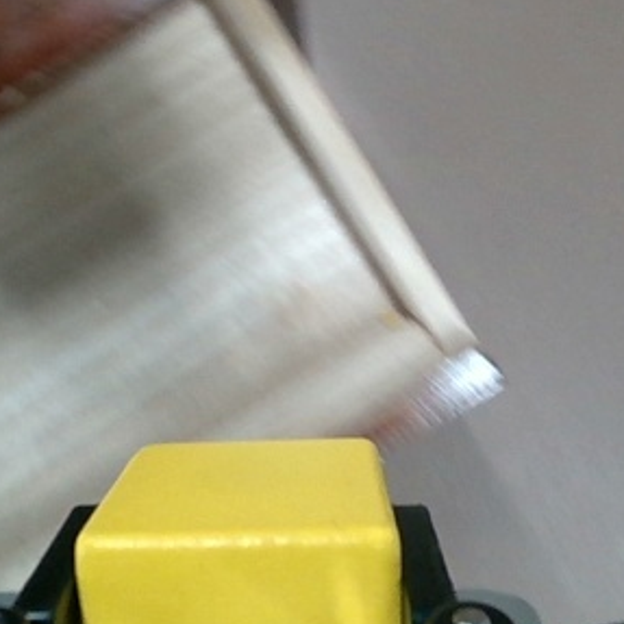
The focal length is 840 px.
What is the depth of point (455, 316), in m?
0.258
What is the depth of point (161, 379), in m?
0.313
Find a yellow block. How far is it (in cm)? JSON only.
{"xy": [240, 566], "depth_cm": 12.5}
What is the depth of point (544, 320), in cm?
42.8
